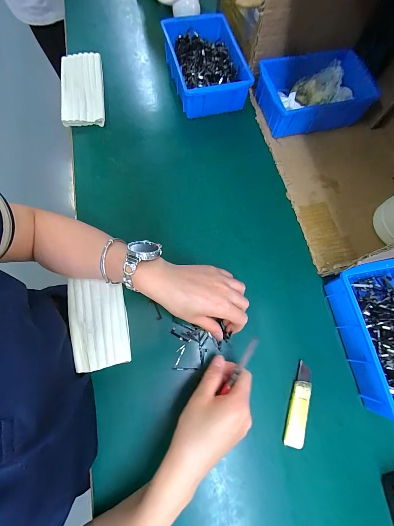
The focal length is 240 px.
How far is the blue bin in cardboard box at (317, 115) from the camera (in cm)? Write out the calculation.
Edge pixels: (256, 101), (375, 82)
Actual size across the line of sight: about 23.4 cm
Apparent size = sqrt((375 - 256)^2 + (101 - 82)^2) = 121 px
Distance from the camera = focal length * actual size / apparent size = 240 * 23.4 / 121 = 46.4 cm
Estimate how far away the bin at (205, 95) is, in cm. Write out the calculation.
Edge pixels: (200, 14), (218, 114)
Actual size across the line of sight: about 20.2 cm
Apparent size = sqrt((218 - 200)^2 + (114 - 14)^2) = 102 px
Distance from the camera = focal length * actual size / apparent size = 240 * 20.2 / 102 = 47.5 cm
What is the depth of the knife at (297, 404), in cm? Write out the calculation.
Edge pixels: (302, 360), (290, 447)
Actual size across the line of sight: about 12.1 cm
Apparent size = sqrt((302 - 290)^2 + (447 - 360)^2) = 88 px
Distance from the camera = focal length * actual size / apparent size = 240 * 12.1 / 88 = 33.0 cm
